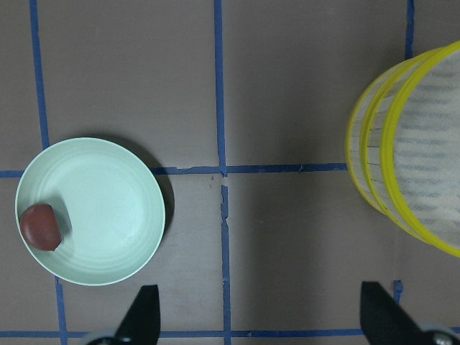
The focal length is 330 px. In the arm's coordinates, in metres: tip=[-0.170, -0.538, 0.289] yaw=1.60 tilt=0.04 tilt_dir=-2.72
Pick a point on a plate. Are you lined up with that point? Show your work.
Plate: at (108, 215)
Spot straight below the gripper: (246, 198)
Offset right in the image ≈ -0.191 m
Offset up in the image ≈ -0.019 m
Image right, in the arm's axes = (cos(yaw), sin(yaw)) = (cos(1.60), sin(1.60)) = (-0.029, 1.000)
Image up, in the arm's axes = (-sin(yaw), cos(yaw)) = (-1.000, -0.029)
Move = offset right * image right + offset up * image up = -0.191 * (-0.029, 1.000) + (-0.019) * (-1.000, -0.029) = (0.025, -0.190) m
New position = tip + move = (-0.170, -0.538) + (0.025, -0.190) = (-0.145, -0.728) m
Length of the move = sqrt(0.025^2 + (-0.190)^2) = 0.192 m
Lined up (within 0.02 m)? 0.192 >= 0.02, so no
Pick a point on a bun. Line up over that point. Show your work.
Bun: at (42, 226)
Spot straight below the gripper: (246, 198)
Offset right in the image ≈ -0.264 m
Offset up in the image ≈ -0.026 m
Image right, in the arm's axes = (cos(yaw), sin(yaw)) = (cos(1.60), sin(1.60)) = (-0.029, 1.000)
Image up, in the arm's axes = (-sin(yaw), cos(yaw)) = (-1.000, -0.029)
Move = offset right * image right + offset up * image up = -0.264 * (-0.029, 1.000) + (-0.026) * (-1.000, -0.029) = (0.034, -0.263) m
New position = tip + move = (-0.170, -0.538) + (0.034, -0.263) = (-0.136, -0.801) m
Length of the move = sqrt(0.034^2 + (-0.263)^2) = 0.265 m
Lined up already (within 0.02 m)? 0.265 >= 0.02, so no
